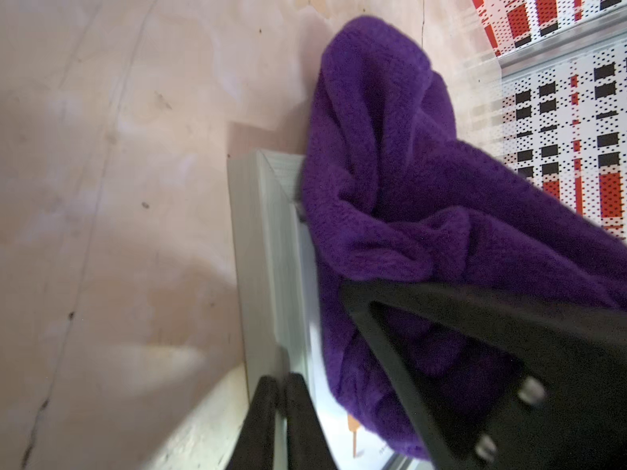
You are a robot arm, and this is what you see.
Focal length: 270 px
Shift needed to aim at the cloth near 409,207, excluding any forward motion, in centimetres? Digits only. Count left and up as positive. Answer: (-5.4, 4.9)
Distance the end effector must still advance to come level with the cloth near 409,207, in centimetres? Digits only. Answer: 4.1
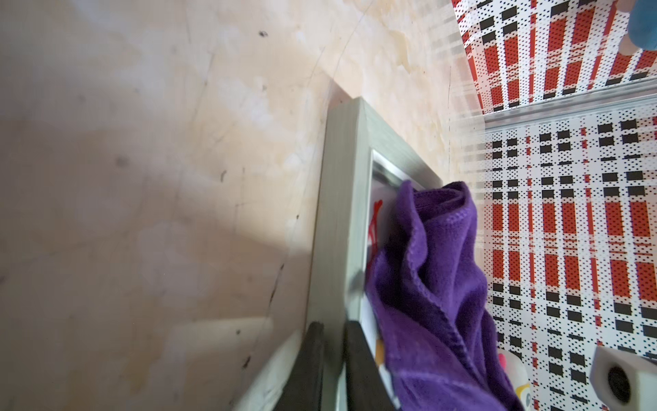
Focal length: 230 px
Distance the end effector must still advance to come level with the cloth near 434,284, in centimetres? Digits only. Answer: 2.7
